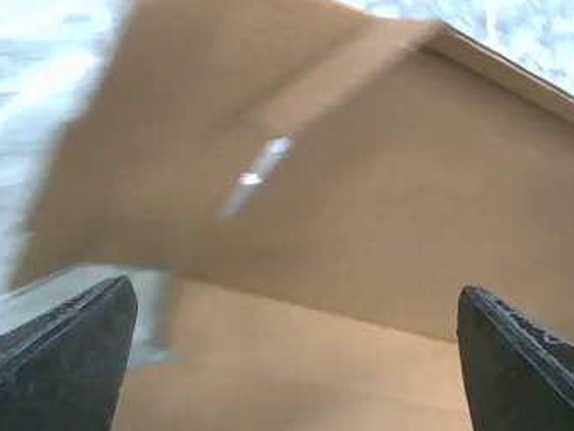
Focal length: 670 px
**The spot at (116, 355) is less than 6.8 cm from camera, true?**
Nope

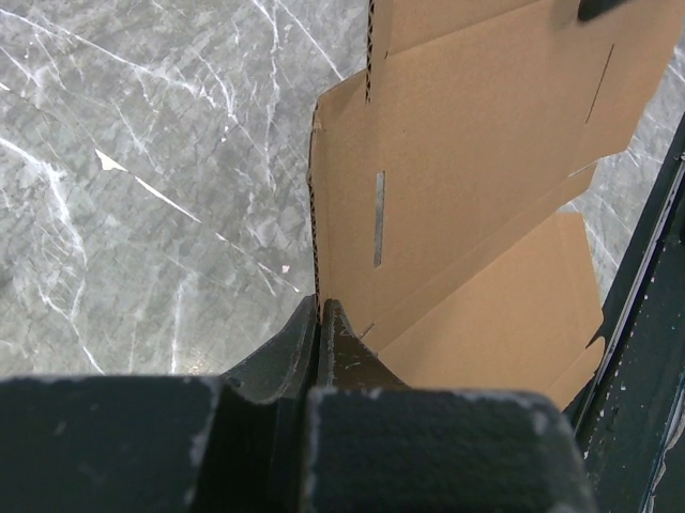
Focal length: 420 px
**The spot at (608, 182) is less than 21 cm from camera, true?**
Nope

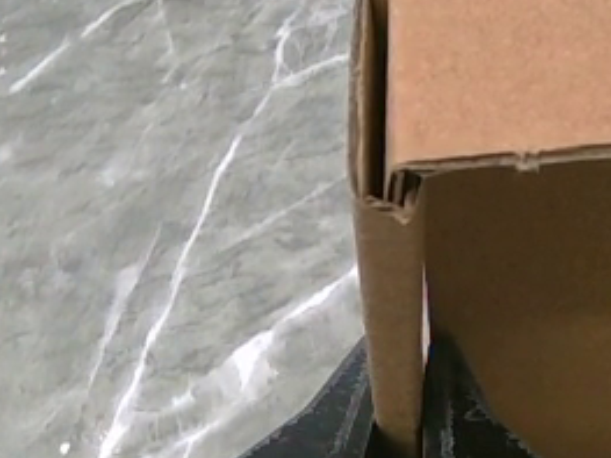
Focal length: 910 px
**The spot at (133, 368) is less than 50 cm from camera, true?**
Yep

